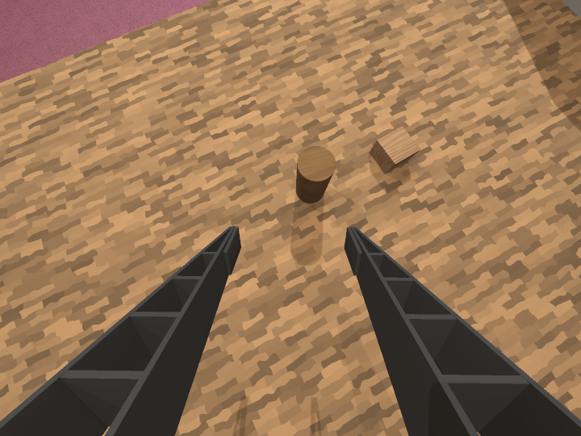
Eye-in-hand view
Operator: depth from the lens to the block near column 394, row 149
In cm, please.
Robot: 27.7
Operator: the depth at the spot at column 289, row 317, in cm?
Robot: 26.2
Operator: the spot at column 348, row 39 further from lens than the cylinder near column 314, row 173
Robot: Yep.
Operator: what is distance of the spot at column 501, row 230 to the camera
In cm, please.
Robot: 28.3
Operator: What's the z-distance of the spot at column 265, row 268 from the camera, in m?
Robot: 0.275
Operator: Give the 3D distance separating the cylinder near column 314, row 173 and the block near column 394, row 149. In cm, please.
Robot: 13.5
